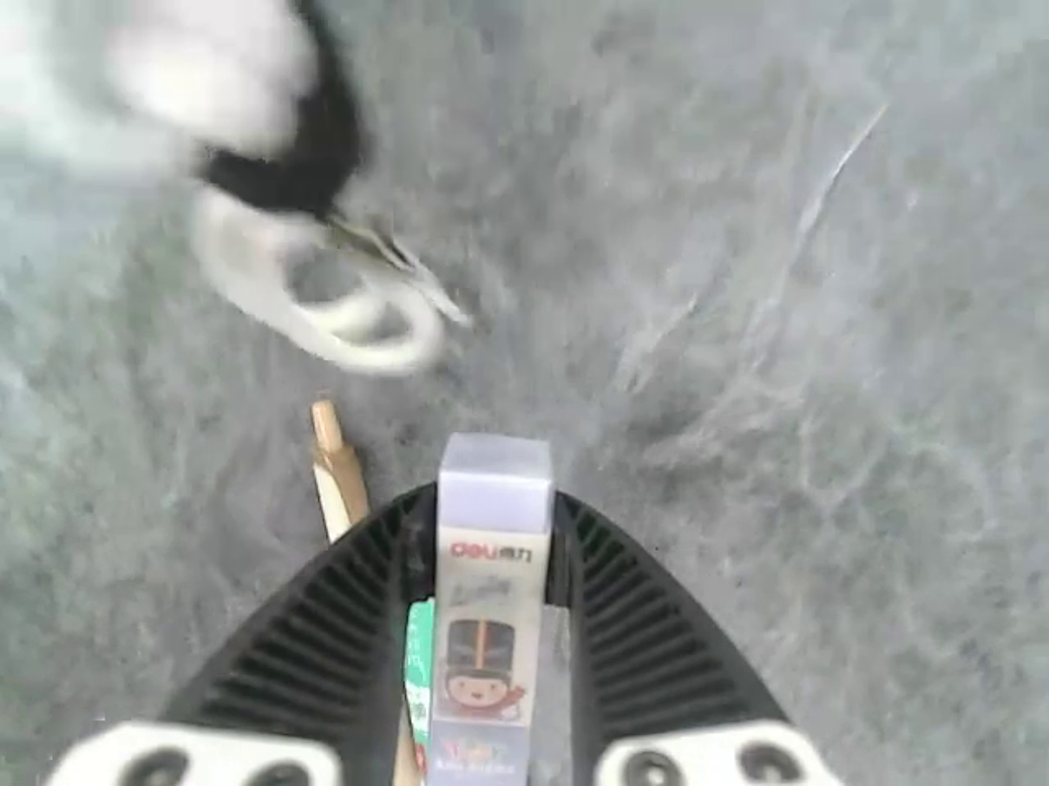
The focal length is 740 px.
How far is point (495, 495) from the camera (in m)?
0.117
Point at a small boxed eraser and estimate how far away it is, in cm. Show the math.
Position in the image: (489, 614)
Endpoints: (436, 608), (541, 618)
Apparent size = √((541 − 436)² + (618 − 608)²) = 105 px
Real size ≈ 1.7 cm
Distance = focal length × real size / apparent size = 740 × 1.7 / 105 = 12.0 cm
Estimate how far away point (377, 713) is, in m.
0.088
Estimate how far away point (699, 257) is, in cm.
18.8
